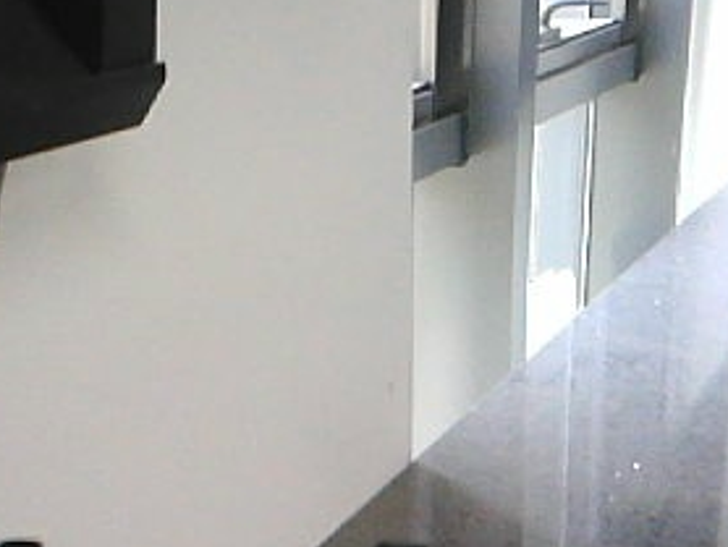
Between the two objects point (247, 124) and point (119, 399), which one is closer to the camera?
point (119, 399)

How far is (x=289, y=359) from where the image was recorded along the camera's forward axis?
691mm

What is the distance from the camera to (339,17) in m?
0.68

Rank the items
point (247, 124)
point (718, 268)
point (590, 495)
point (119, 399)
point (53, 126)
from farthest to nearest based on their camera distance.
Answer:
1. point (718, 268)
2. point (590, 495)
3. point (247, 124)
4. point (119, 399)
5. point (53, 126)

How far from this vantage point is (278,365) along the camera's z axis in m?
0.68

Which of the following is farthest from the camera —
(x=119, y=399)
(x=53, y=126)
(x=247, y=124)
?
(x=247, y=124)

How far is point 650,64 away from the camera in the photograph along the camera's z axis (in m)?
2.32

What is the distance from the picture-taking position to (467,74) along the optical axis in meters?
1.64

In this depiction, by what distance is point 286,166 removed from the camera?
0.66 metres

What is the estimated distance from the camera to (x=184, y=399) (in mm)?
602

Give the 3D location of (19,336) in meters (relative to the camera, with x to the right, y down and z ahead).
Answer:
(-0.133, 0.024, 0.487)

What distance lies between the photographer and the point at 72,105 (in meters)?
0.40

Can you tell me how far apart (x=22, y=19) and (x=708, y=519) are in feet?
1.84

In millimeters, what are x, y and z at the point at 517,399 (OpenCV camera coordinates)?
(112, 93, 975)

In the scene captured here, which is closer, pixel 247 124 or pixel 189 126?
pixel 189 126

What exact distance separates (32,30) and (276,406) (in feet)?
1.07

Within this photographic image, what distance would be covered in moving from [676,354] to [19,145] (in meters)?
0.77

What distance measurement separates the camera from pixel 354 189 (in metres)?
0.73

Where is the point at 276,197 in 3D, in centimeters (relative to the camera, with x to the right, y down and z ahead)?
(-4.4, -3.9, 65.3)

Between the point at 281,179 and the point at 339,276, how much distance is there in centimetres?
9.4

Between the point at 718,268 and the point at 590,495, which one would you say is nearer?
the point at 590,495

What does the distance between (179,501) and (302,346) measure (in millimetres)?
128

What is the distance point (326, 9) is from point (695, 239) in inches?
31.89
